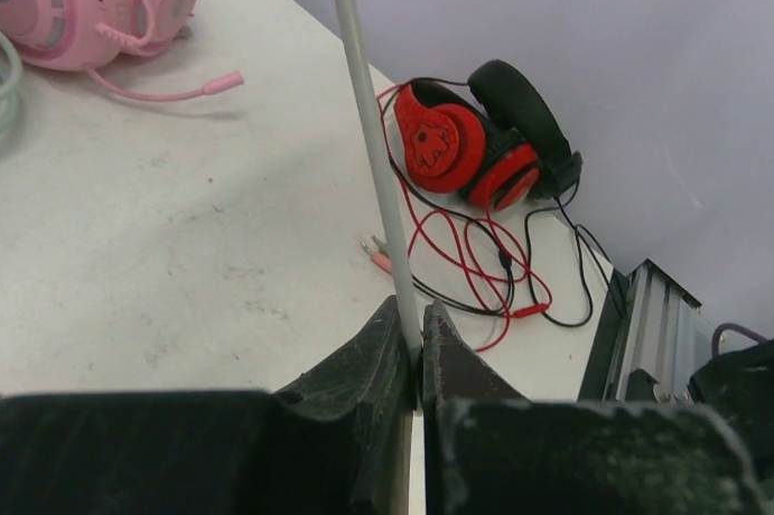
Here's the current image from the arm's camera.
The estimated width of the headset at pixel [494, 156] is 15.1 cm.
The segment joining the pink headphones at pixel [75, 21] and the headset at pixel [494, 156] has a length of 33.2 cm.
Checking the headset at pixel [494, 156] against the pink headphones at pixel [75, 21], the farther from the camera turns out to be the headset.
